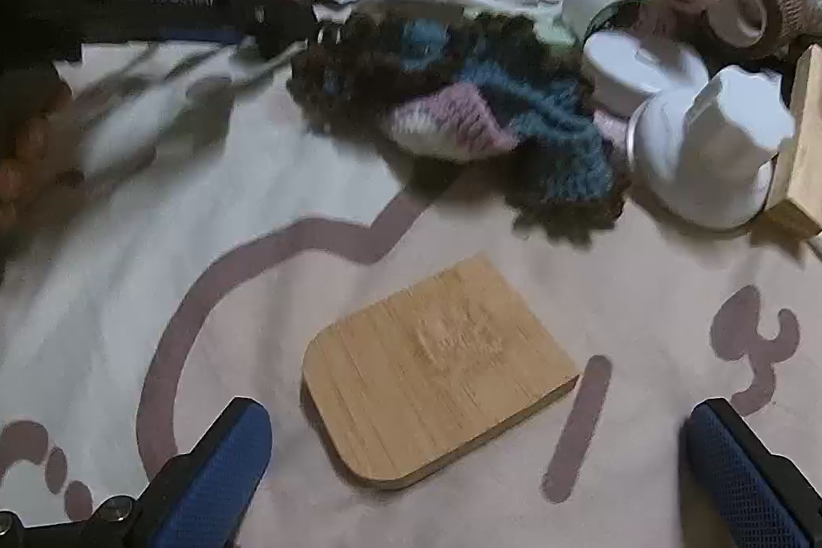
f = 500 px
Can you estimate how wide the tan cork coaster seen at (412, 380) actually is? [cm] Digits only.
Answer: 5.3
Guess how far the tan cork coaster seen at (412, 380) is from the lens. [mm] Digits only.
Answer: 104
